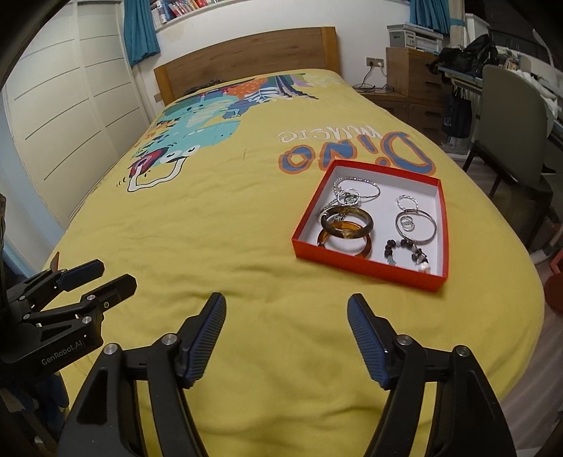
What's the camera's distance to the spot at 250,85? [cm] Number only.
114.3
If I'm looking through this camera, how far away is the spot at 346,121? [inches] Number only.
23.7
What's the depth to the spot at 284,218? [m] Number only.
0.342
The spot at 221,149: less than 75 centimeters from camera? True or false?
true
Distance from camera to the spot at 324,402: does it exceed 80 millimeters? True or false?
true
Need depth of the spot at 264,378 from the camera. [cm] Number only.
18.5
